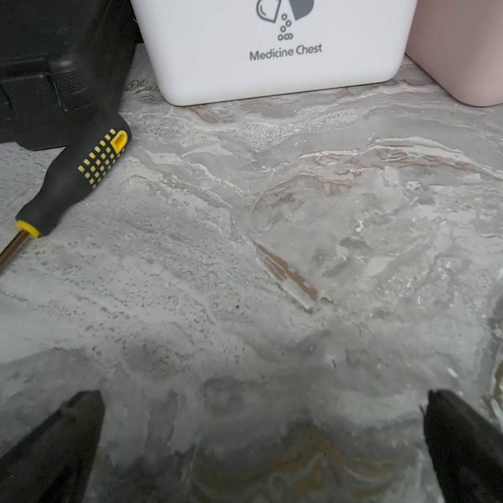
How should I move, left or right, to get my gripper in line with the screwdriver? Left, judging by the image.
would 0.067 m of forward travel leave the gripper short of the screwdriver Yes
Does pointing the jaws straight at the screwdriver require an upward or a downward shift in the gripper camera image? Shift up.
